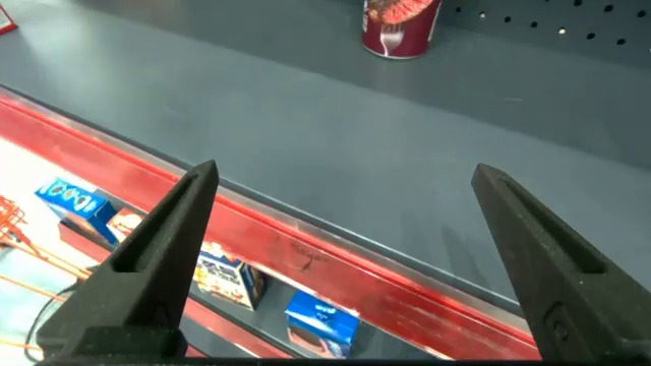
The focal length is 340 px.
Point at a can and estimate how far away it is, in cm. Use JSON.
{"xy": [399, 21], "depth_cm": 26.7}
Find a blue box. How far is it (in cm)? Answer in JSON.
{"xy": [321, 326], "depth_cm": 46.6}
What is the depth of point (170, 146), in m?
0.213
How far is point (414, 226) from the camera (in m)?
0.172
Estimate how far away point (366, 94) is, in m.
0.253
